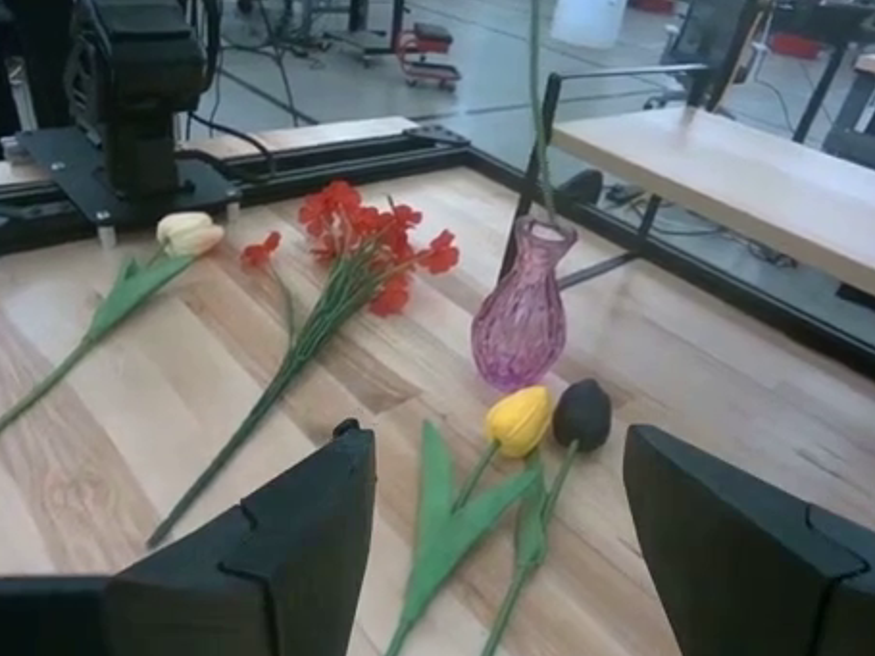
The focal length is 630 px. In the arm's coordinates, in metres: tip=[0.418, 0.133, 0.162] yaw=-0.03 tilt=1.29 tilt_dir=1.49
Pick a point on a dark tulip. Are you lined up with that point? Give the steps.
Dark tulip: at (583, 410)
Where the gripper would land, going straight down: below the picture
Error right in the picture ≈ 0.099 m
Error up in the picture ≈ 0.196 m
Picture right, in the arm's axes = (cos(yaw), sin(yaw)) = (cos(-0.03), sin(-0.03)) = (1.000, -0.030)
Picture up, in the arm's axes = (-sin(yaw), cos(yaw)) = (0.030, 1.000)
Move = error right · picture right + error up · picture up = 0.099 · (1.000, -0.030) + 0.196 · (0.030, 1.000) = (0.105, 0.193) m
Goal = tip + move = (0.418, 0.133) + (0.105, 0.193) = (0.523, 0.326) m
Distance to move = √(0.105² + 0.193²) = 0.220 m
Lined up (within 0.02 m)? 0.220 ≥ 0.02, so no
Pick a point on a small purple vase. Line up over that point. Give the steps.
Small purple vase: at (520, 324)
Where the gripper would land, going straight down: below the picture
Error right in the picture ≈ 0.060 m
Error up in the picture ≈ 0.244 m
Picture right, in the arm's axes = (cos(yaw), sin(yaw)) = (cos(-0.03), sin(-0.03)) = (1.000, -0.030)
Picture up, in the arm's axes = (-sin(yaw), cos(yaw)) = (0.030, 1.000)
Move = error right · picture right + error up · picture up = 0.060 · (1.000, -0.030) + 0.244 · (0.030, 1.000) = (0.067, 0.242) m
Goal = tip + move = (0.418, 0.133) + (0.067, 0.242) = (0.485, 0.375) m
Distance to move = √(0.067² + 0.242²) = 0.251 m
Lined up before the move (within 0.02 m)? 0.251 ≥ 0.02, so no
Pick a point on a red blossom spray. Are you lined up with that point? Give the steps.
Red blossom spray: at (364, 235)
Where the gripper would land, going straight down: below the picture
Error right in the picture ≈ -0.049 m
Error up in the picture ≈ 0.382 m
Picture right, in the arm's axes = (cos(yaw), sin(yaw)) = (cos(-0.03), sin(-0.03)) = (1.000, -0.030)
Picture up, in the arm's axes = (-sin(yaw), cos(yaw)) = (0.030, 1.000)
Move = error right · picture right + error up · picture up = -0.049 · (1.000, -0.030) + 0.382 · (0.030, 1.000) = (-0.038, 0.383) m
Goal = tip + move = (0.418, 0.133) + (-0.038, 0.383) = (0.380, 0.516) m
Distance to move = √((-0.038)² + 0.383²) = 0.385 m
Lined up (within 0.02 m)? 0.385 ≥ 0.02, so no
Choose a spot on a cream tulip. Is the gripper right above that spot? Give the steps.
Cream tulip: at (185, 235)
Where the gripper would land, going straight down: below the picture
Error right in the picture ≈ -0.184 m
Error up in the picture ≈ 0.353 m
Picture right, in the arm's axes = (cos(yaw), sin(yaw)) = (cos(-0.03), sin(-0.03)) = (1.000, -0.030)
Picture up, in the arm's axes = (-sin(yaw), cos(yaw)) = (0.030, 1.000)
Move = error right · picture right + error up · picture up = -0.184 · (1.000, -0.030) + 0.353 · (0.030, 1.000) = (-0.173, 0.359) m
Goal = tip + move = (0.418, 0.133) + (-0.173, 0.359) = (0.245, 0.492) m
Distance to move = √((-0.173)² + 0.359²) = 0.399 m
Lined up (within 0.02 m)? 0.399 ≥ 0.02, so no
